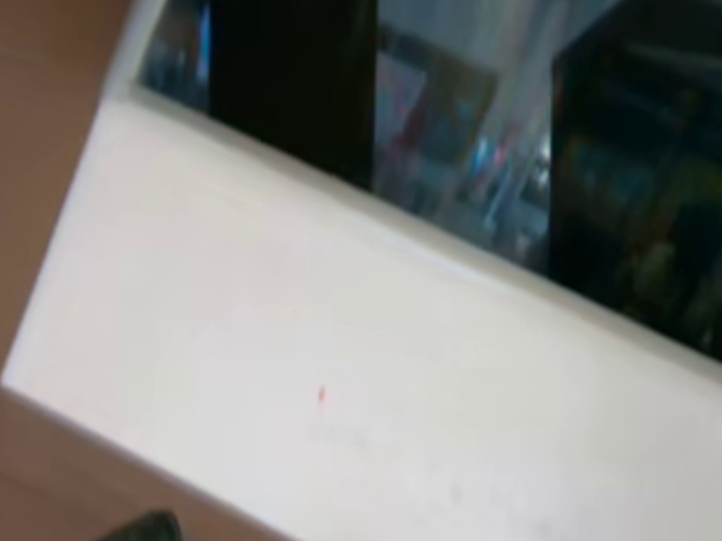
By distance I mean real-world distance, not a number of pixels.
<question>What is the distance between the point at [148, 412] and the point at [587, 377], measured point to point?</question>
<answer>18.7 in</answer>
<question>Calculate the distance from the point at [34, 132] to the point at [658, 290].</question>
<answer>25.1 in</answer>
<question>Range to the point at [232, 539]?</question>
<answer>30.0 in</answer>
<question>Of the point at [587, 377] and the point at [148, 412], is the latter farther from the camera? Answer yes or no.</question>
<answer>yes</answer>
